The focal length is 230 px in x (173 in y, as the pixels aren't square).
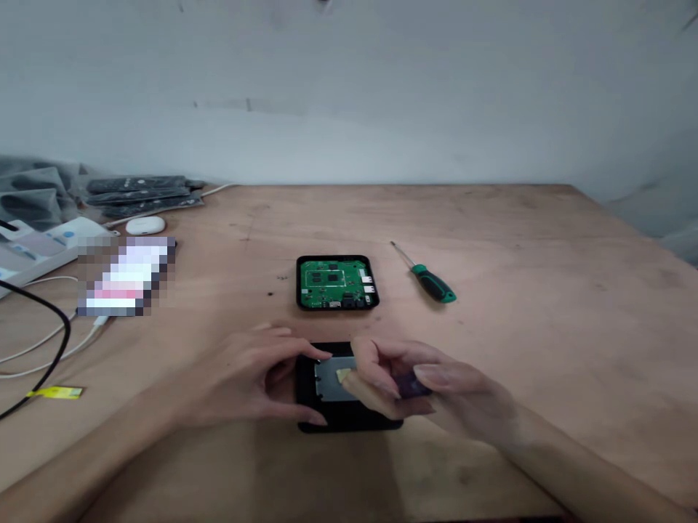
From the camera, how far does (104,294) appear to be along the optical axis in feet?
0.872

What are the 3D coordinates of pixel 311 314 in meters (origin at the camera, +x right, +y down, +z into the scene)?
(-0.052, 0.095, 0.302)

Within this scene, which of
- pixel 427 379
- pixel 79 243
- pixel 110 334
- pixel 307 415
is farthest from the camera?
pixel 79 243

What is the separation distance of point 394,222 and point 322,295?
243 millimetres

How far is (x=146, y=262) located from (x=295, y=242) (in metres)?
0.241

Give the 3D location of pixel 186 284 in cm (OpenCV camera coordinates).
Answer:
(-24.2, 4.6, 30.3)

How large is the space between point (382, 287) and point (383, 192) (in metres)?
0.294

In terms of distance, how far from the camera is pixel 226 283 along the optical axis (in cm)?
31.3

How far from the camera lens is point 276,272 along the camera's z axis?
339mm

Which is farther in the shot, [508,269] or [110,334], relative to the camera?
[508,269]

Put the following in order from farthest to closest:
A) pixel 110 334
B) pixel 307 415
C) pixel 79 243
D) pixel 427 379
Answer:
pixel 79 243
pixel 110 334
pixel 307 415
pixel 427 379

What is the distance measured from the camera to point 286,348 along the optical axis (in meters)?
0.211

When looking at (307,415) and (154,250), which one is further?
(154,250)

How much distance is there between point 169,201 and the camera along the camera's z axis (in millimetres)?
374

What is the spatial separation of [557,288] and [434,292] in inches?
7.77

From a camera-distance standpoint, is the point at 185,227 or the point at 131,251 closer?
the point at 131,251

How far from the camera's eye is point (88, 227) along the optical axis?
30.6 centimetres

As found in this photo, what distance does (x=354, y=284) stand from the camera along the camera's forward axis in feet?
1.095

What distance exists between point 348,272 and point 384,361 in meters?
0.182

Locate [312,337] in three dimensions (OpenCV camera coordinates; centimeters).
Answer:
(-4.6, 12.7, 28.2)

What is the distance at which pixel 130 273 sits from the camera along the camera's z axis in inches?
11.48

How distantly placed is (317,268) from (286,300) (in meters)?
0.078

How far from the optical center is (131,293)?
29.2 centimetres
